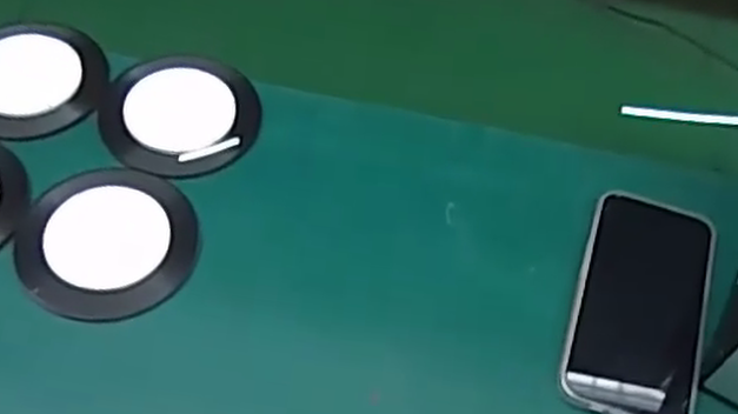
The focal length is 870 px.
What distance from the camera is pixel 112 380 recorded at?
1.498 ft

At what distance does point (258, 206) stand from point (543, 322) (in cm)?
18.4

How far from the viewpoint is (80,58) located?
0.577m

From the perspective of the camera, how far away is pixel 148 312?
19.03 inches

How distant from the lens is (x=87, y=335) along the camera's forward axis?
469 millimetres

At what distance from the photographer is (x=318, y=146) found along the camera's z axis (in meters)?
0.562

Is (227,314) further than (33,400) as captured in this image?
Yes

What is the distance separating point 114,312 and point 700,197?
370 millimetres

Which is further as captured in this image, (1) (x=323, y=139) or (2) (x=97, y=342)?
(1) (x=323, y=139)

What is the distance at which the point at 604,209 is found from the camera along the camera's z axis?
54.1 cm

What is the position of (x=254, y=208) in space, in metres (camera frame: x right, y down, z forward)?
(-0.070, 0.001, 0.531)

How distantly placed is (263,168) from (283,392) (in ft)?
0.494

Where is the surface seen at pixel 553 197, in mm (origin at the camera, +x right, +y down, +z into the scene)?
(116, -6, 547)

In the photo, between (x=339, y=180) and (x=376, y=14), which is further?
(x=376, y=14)

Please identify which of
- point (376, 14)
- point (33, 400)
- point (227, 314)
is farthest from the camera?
point (376, 14)

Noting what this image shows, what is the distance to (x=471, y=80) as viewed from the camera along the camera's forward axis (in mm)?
745

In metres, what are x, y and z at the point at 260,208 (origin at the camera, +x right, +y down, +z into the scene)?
(-0.066, 0.001, 0.532)

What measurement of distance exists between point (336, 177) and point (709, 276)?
0.772ft

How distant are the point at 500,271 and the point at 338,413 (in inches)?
5.17

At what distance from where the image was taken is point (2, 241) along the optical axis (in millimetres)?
501

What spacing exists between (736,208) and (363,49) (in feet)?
1.087

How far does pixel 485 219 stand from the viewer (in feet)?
1.760

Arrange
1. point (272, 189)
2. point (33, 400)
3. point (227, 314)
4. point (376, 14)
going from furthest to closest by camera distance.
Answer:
point (376, 14), point (272, 189), point (227, 314), point (33, 400)
